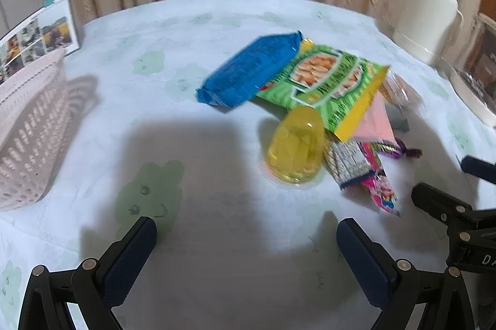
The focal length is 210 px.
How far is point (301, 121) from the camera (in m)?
0.108
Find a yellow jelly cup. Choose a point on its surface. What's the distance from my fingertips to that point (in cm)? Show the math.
Where the fingertips would meet: pixel (245, 211), depth ~ 13.1 cm
Yellow jelly cup: pixel (295, 145), depth ~ 11.5 cm
Ahead = object depth - fingertip depth = 11.5 - 13.1 = -1.6 cm
Right of the fingertips ~ 2.8 cm
Down from the fingertips ~ -4.1 cm
Straight-line distance = sqrt(ahead**2 + right**2 + down**2) = sqrt((-1.6)**2 + 2.8**2 + (-4.1)**2) = 5.2 cm
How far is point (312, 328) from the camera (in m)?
0.079
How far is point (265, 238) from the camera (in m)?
0.110
